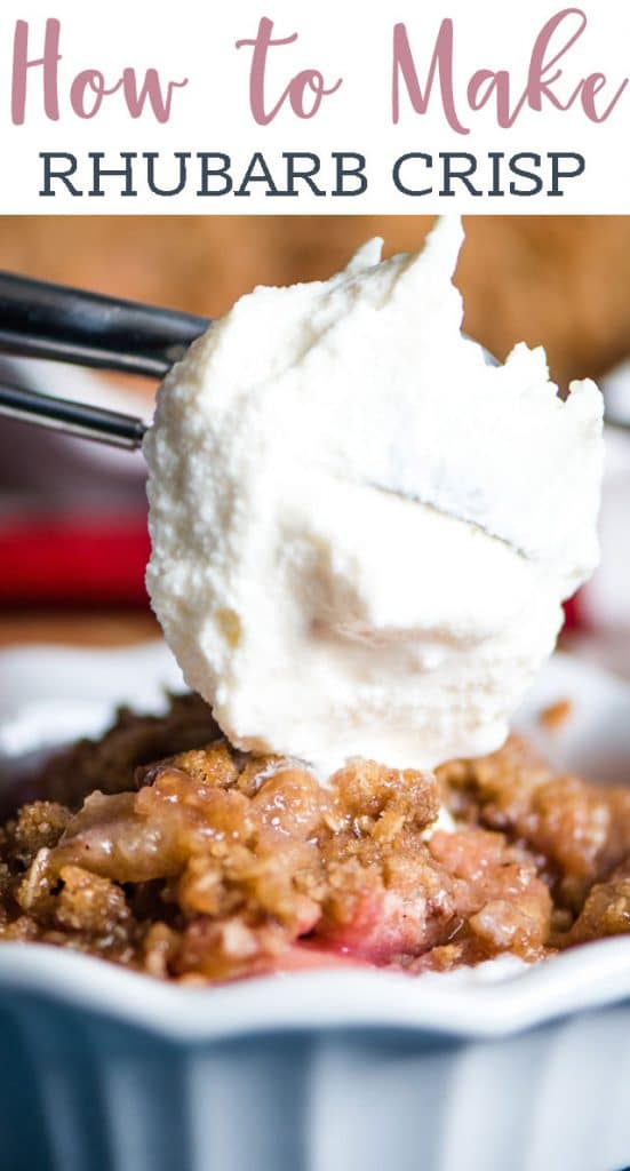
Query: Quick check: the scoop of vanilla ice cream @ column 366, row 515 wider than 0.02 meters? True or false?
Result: true
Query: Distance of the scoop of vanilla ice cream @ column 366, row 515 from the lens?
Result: 9.5 inches
